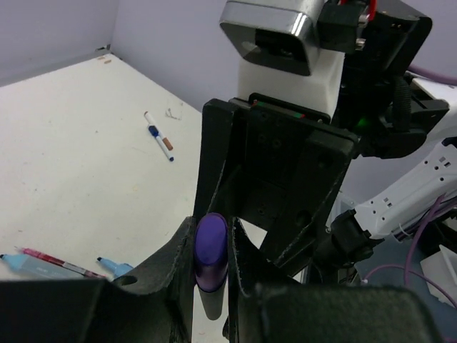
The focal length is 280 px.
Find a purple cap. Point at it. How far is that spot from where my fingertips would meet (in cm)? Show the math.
Where the fingertips would meet: pixel (217, 219), depth ≈ 14.8 cm
Purple cap: pixel (210, 250), depth ≈ 11.7 cm
Ahead = object depth - fingertip depth = 11.7 - 14.8 = -3.1 cm
Right of the fingertips ≈ -0.1 cm
Down from the fingertips ≈ 0.8 cm
Distance = √(ahead² + right² + down²) = √((-3.1)² + (-0.1)² + 0.8²) = 3.2 cm
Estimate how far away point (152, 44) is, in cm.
79.1
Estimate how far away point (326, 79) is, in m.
0.138
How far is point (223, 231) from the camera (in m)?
0.123
